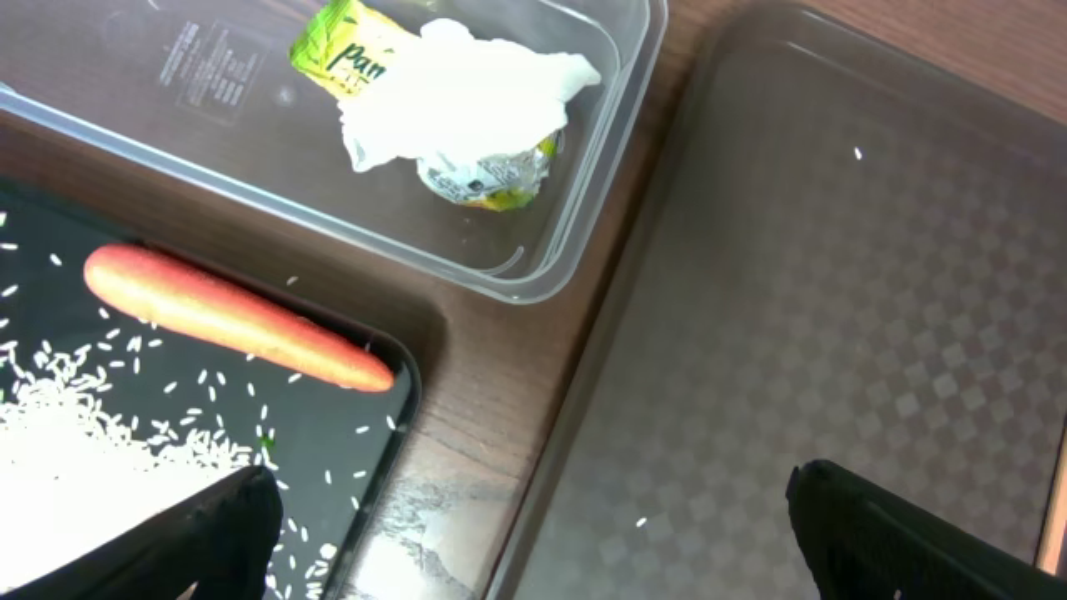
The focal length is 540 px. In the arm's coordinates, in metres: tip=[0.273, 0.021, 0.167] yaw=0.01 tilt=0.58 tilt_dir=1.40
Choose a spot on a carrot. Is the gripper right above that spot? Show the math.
Carrot: pixel (160, 290)
Spot straight below the gripper: (493, 410)
Error right in the picture ≈ -0.144 m
Error up in the picture ≈ 0.052 m
Picture right, in the arm's axes = (cos(yaw), sin(yaw)) = (cos(0.01), sin(0.01)) = (1.000, 0.010)
Picture up, in the arm's axes = (-sin(yaw), cos(yaw)) = (-0.010, 1.000)
Move = error right · picture right + error up · picture up = -0.144 · (1.000, 0.010) + 0.052 · (-0.010, 1.000) = (-0.145, 0.051) m
Target = tip + move = (0.273, 0.021) + (-0.145, 0.051) = (0.128, 0.072) m
Distance to move = √((-0.145)² + 0.051²) = 0.154 m
Lined up (within 0.02 m)? 0.154 ≥ 0.02, so no
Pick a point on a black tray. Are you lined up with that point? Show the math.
Black tray: pixel (317, 414)
Spot straight below the gripper: (493, 410)
Error right in the picture ≈ -0.084 m
Error up in the picture ≈ -0.002 m
Picture right, in the arm's axes = (cos(yaw), sin(yaw)) = (cos(0.01), sin(0.01)) = (1.000, 0.010)
Picture up, in the arm's axes = (-sin(yaw), cos(yaw)) = (-0.010, 1.000)
Move = error right · picture right + error up · picture up = -0.084 · (1.000, 0.010) + (-0.002) · (-0.010, 1.000) = (-0.084, -0.003) m
Target = tip + move = (0.273, 0.021) + (-0.084, -0.003) = (0.189, 0.018) m
Distance to move = √((-0.084)² + (-0.003)²) = 0.084 m
Lined up (within 0.02 m)? 0.084 ≥ 0.02, so no
